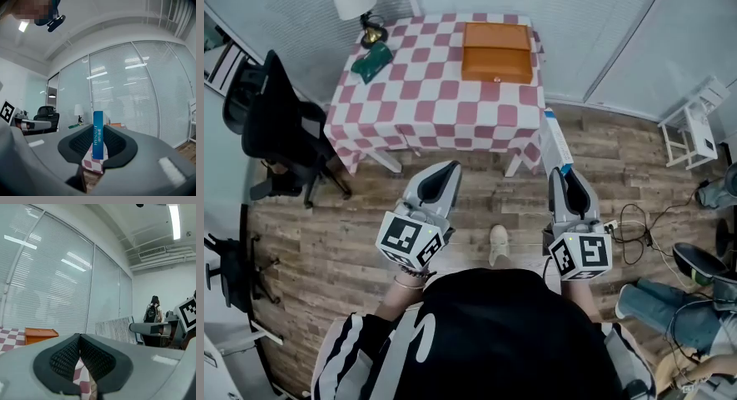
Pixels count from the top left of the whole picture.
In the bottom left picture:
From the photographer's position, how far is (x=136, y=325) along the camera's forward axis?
0.233 metres

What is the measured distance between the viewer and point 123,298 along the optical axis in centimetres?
234.3

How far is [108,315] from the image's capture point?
1.697 metres

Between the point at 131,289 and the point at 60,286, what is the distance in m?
2.698

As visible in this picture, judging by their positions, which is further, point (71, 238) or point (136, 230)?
point (136, 230)

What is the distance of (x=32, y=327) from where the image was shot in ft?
2.103

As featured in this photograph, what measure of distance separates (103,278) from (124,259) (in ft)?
5.491

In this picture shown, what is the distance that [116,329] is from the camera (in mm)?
279

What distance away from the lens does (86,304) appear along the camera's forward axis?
123.8 cm

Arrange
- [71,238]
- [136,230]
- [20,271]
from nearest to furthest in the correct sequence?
1. [20,271]
2. [71,238]
3. [136,230]

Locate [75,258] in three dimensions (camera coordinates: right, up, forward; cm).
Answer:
(-31.0, 66.0, 108.5)

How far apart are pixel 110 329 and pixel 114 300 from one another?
5.424 feet

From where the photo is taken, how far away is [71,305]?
1030 millimetres

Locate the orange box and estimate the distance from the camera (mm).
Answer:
(40, 334), 447 mm

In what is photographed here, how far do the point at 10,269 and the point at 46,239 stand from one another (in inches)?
23.33

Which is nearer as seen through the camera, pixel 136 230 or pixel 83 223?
pixel 83 223

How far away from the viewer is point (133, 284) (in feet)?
10.489

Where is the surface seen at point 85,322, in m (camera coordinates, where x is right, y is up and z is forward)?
(-0.182, -0.317, 1.225)
